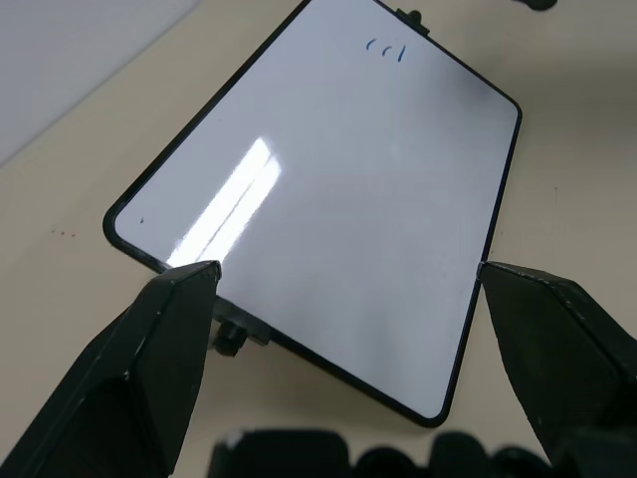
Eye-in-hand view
### does the surface at 128,230 sit closer to the lens than the surface at 338,58 does
Yes.

### i need the depth for the surface at 475,451
I need it in inches.
The camera is 2 inches from the surface at 475,451.

### Work out how far the surface at 340,318 is from the camera's viewpoint. I need it in inches.
Roughly 7 inches.

### Is the surface at 245,283 or the surface at 263,139 the nearer one?
That's the surface at 245,283.

### Now find how far the surface at 245,283 is from the surface at 446,369. I need it in inches.
Straight line: 4 inches.

